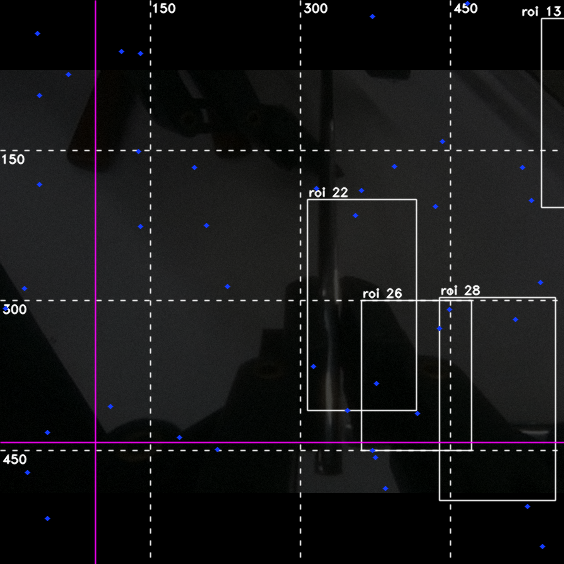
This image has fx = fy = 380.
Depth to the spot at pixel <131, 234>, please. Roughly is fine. 7 inches
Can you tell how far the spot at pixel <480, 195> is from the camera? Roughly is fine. 7 inches
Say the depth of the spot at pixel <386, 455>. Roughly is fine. 6 inches
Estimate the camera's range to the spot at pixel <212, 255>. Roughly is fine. 7 inches
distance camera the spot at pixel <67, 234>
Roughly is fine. 7 inches
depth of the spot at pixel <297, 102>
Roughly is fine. 7 inches
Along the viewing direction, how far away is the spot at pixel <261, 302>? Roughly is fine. 6 inches
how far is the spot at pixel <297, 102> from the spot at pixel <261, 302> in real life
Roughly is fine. 4 inches
